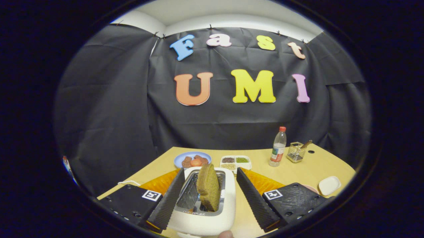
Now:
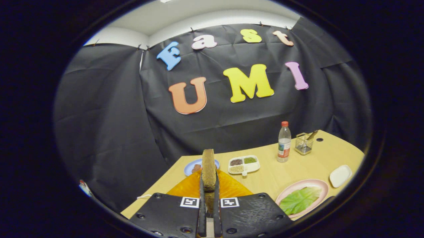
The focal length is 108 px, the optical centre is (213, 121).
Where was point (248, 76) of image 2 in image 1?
[254, 80]
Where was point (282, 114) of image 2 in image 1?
[279, 122]
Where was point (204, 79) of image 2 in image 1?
[211, 74]
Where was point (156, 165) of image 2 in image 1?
[144, 153]
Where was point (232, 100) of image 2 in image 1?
[234, 100]
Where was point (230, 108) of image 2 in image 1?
[231, 108]
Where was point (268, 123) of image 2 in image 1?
[264, 129]
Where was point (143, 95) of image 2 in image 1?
[147, 80]
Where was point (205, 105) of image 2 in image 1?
[207, 100]
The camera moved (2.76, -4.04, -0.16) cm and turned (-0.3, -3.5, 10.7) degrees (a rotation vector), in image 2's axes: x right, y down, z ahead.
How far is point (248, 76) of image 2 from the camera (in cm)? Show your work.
In image 1: (254, 80)
Lens distortion: too large to triangulate
Depth by eye ≈ 75.0 cm
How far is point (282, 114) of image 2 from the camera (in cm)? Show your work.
In image 1: (279, 122)
Lens distortion: too large to triangulate
Depth by eye ≈ 74.4 cm
